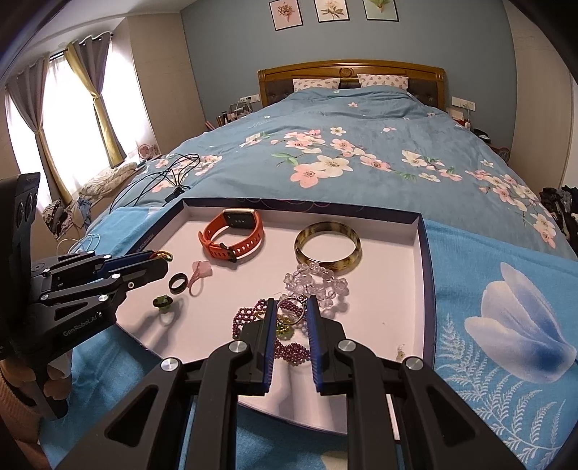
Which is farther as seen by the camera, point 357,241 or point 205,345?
point 357,241

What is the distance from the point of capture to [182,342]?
155 mm

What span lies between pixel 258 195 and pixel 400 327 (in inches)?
14.82

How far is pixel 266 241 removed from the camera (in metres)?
0.230

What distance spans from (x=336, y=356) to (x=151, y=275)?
15.1 cm

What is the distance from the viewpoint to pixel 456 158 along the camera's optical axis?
56.4 centimetres

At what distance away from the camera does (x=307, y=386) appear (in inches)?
4.83

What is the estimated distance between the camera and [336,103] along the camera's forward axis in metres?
1.308

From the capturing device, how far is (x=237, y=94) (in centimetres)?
204.8

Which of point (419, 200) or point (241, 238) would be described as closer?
point (241, 238)

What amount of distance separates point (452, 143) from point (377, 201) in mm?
706

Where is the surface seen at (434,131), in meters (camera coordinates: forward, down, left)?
(0.794, -0.579, -0.698)

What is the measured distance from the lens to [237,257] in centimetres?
21.4

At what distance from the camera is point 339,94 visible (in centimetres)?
141.6

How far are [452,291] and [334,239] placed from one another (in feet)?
0.408

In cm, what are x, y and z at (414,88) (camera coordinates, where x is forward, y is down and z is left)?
(127.2, -136.2, -104.2)

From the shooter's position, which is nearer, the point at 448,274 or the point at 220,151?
the point at 448,274

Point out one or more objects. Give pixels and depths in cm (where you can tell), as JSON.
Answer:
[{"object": "bed", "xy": [361, 145], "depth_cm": 65.3}, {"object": "blue flowered towel", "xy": [506, 325]}, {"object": "pink charm", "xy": [201, 271], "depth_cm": 20.5}, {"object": "purple beaded bracelet", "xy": [253, 315]}, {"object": "thin metal ring", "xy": [291, 307]}]
